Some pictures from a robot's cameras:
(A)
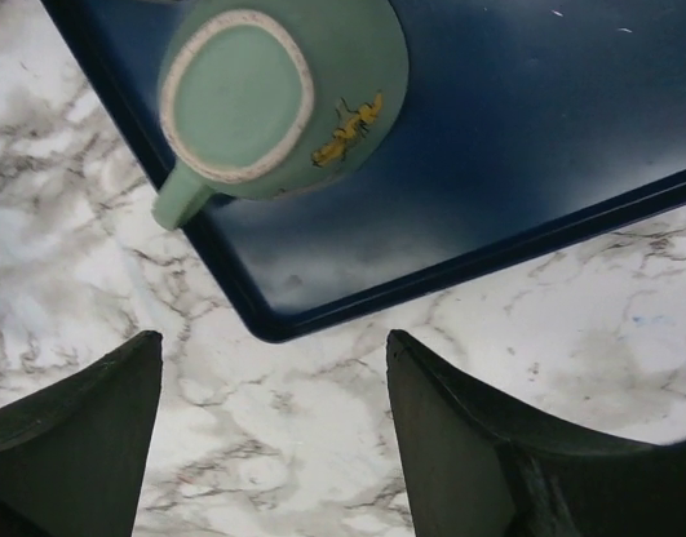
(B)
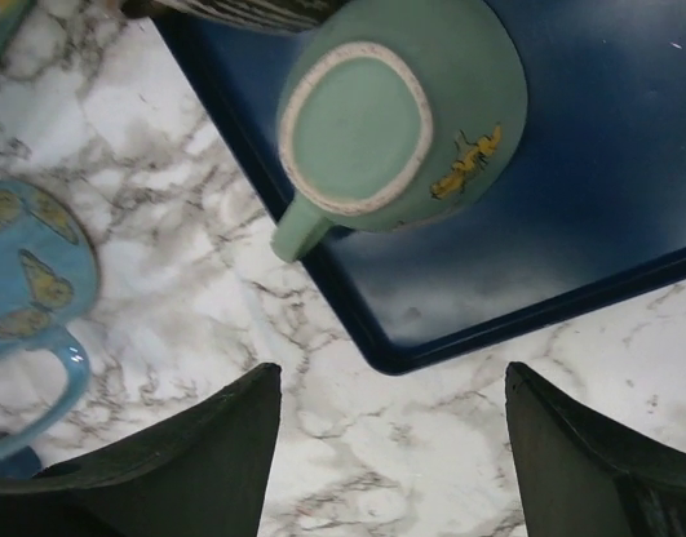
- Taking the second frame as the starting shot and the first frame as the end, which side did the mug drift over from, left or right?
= right
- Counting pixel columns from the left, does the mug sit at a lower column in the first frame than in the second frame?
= yes
